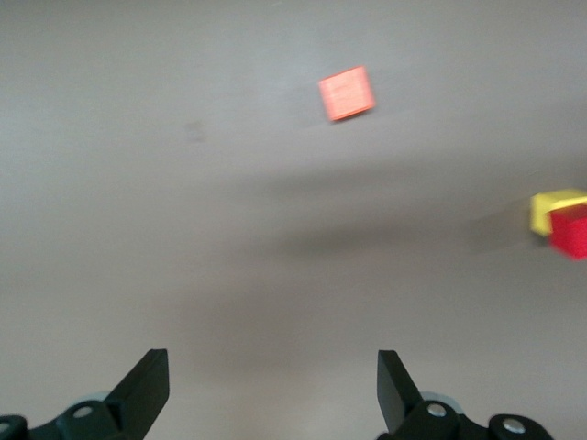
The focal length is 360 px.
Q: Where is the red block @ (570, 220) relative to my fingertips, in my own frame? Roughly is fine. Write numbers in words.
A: right: three hundred twenty-five millimetres, up: forty-five millimetres, forward: two hundred forty-seven millimetres
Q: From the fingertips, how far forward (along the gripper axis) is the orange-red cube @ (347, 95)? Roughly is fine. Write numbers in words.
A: two hundred seventy-two millimetres
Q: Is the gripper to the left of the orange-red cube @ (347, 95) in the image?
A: yep
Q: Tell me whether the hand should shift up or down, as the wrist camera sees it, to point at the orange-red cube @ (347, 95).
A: up
